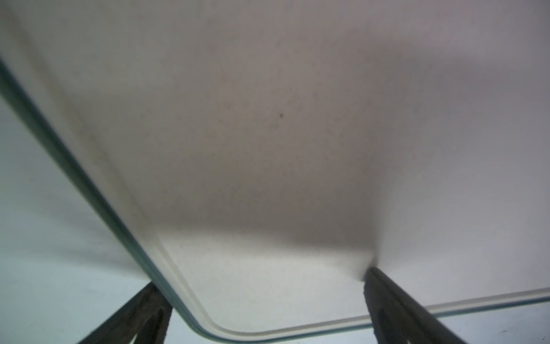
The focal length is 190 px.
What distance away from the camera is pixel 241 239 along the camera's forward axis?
7.8 cm

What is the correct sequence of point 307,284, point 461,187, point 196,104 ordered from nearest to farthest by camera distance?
point 196,104, point 461,187, point 307,284

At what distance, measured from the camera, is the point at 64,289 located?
0.089m

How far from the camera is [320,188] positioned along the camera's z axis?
0.221 feet

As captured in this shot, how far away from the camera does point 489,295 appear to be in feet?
0.366

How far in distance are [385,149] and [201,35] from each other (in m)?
0.058

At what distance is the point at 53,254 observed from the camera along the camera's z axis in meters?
0.076

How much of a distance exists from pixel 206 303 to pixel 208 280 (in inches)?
0.70

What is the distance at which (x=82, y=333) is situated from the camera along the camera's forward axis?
0.111 m

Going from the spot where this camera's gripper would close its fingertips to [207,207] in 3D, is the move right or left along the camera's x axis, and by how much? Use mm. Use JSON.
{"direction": "left", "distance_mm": 24}

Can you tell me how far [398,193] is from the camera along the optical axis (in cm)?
7.0

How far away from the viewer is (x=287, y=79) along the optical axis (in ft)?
0.159

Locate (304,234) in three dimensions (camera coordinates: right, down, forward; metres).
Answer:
(0.013, 0.025, 0.079)

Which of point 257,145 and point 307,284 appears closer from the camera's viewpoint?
point 257,145

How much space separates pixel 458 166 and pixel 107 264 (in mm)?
140

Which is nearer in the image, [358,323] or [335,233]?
[335,233]

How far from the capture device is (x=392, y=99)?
0.173 ft

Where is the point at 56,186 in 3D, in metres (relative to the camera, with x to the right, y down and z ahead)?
(-0.067, 0.005, 0.059)

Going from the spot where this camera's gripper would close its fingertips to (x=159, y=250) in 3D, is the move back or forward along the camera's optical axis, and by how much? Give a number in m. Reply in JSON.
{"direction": "back", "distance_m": 0.018}

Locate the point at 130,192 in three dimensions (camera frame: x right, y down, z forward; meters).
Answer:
(-0.048, 0.007, 0.064)

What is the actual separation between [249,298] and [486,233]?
4.43 inches

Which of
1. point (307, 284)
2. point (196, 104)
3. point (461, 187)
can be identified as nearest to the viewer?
point (196, 104)

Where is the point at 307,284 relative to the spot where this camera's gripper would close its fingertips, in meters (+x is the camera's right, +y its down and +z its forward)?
(0.017, 0.002, 0.000)

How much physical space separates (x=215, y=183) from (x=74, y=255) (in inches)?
2.65

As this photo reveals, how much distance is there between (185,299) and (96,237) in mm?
46

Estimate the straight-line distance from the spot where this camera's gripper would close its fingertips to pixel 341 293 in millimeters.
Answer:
37

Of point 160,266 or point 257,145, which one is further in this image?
point 160,266
